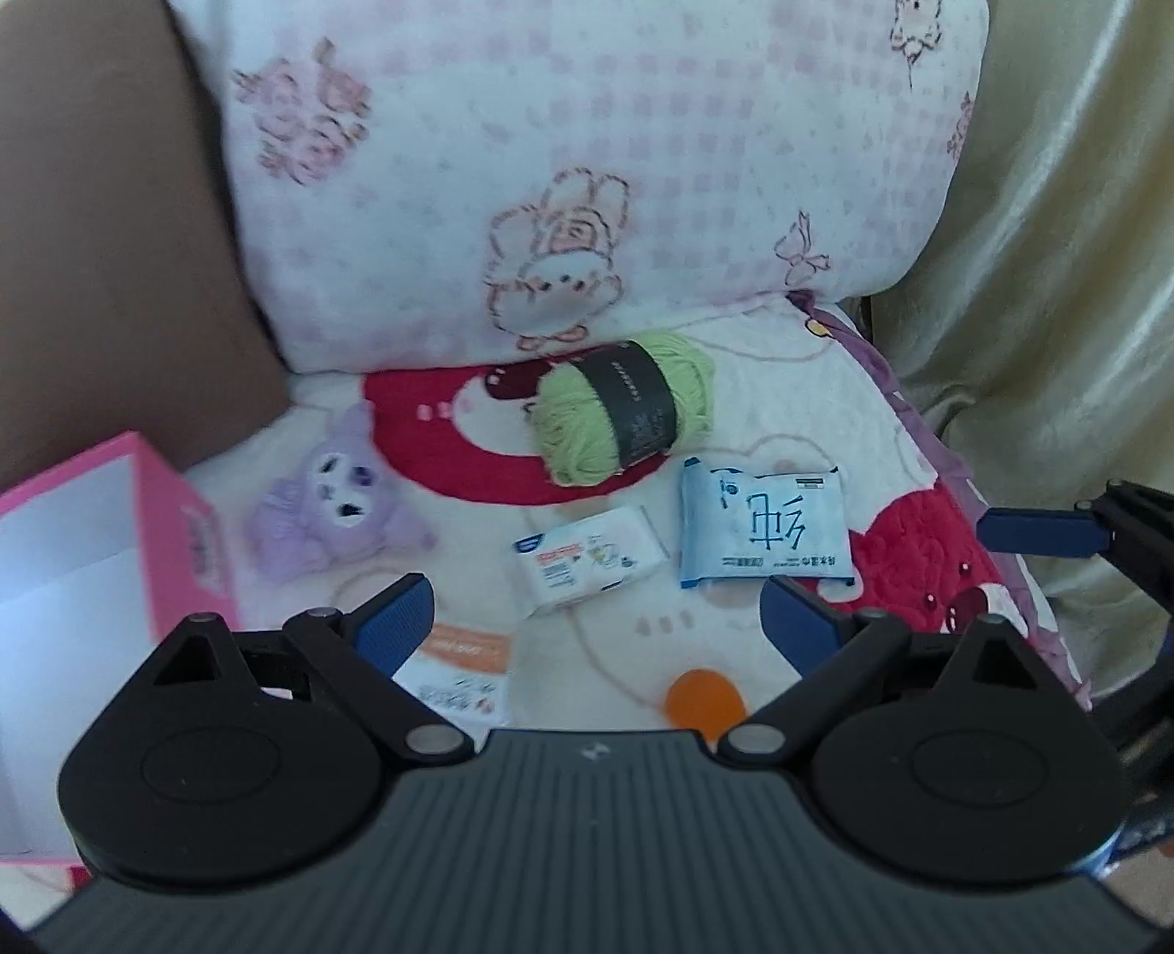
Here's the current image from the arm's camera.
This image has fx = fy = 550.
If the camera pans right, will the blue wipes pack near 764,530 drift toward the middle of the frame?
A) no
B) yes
B)
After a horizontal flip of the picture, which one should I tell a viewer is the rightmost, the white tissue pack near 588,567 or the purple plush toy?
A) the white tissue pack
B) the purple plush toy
B)
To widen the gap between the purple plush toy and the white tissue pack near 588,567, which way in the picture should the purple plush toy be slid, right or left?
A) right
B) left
B)
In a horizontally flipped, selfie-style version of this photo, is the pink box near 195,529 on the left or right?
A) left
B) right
B)
